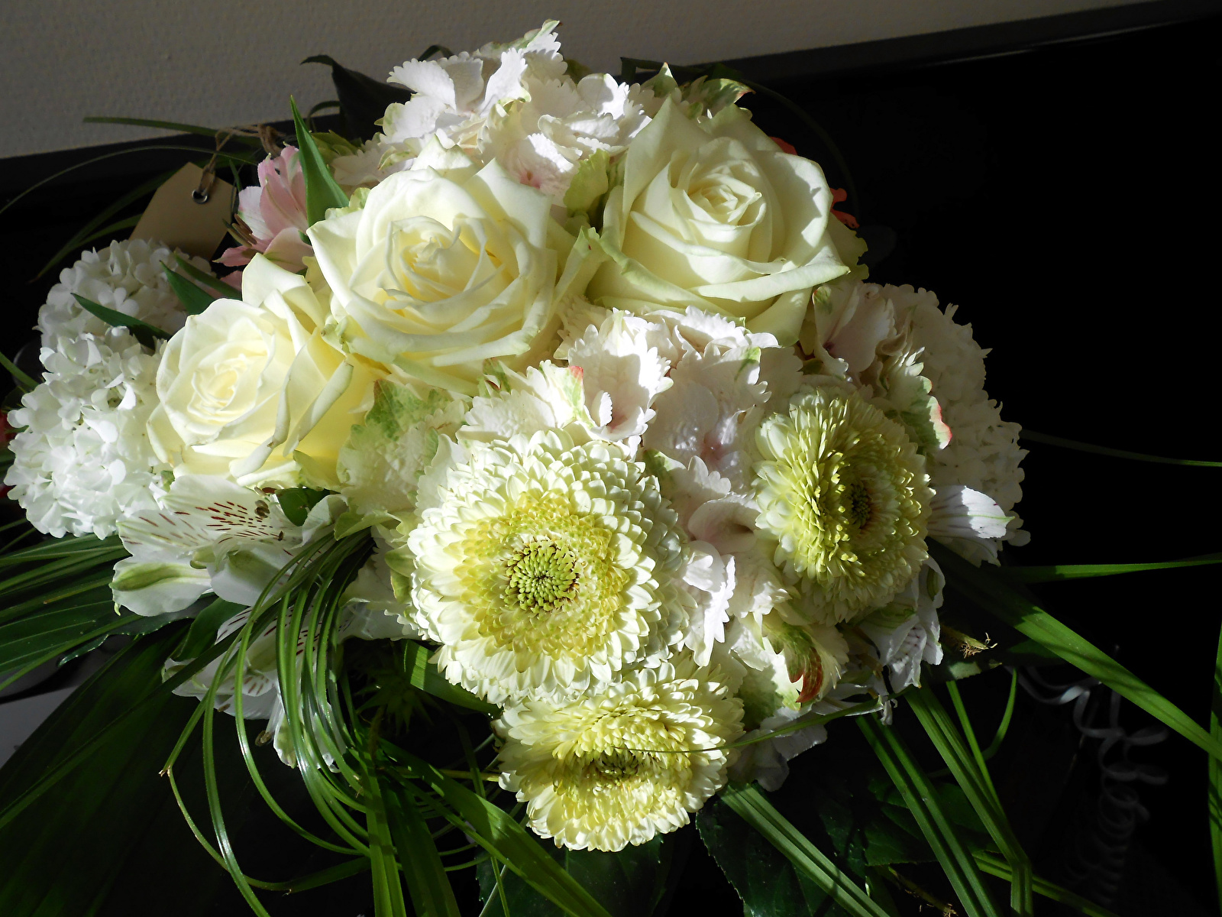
Query: How wide must the gripper open to fit around the yellow-green chrysanthemum at (547, 568)? Tell me briefly.
Result: Roughly 7.6 cm.
Query: The white rose at (446, 274) less wide than 10 cm?
Result: yes
Query: how long the white alstroemeria flower at (209, 545) is? Tell me briefly.
Result: Looks like 7.2 cm.
